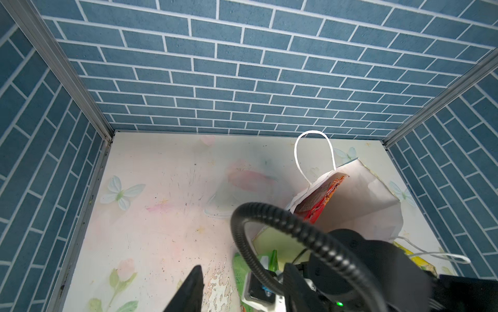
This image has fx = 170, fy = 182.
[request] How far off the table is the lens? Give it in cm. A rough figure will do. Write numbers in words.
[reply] fifty-three centimetres
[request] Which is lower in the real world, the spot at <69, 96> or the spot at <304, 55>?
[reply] the spot at <69, 96>
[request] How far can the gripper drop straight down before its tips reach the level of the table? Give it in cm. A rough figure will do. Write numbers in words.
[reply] forty-two centimetres
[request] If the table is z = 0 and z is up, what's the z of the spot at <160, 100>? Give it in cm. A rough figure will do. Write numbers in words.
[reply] eleven centimetres
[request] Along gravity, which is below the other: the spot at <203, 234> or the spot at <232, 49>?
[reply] the spot at <203, 234>
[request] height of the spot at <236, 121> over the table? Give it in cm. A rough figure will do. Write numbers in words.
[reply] four centimetres
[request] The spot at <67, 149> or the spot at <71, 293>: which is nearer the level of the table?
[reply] the spot at <71, 293>
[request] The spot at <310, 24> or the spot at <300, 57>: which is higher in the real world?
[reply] the spot at <310, 24>
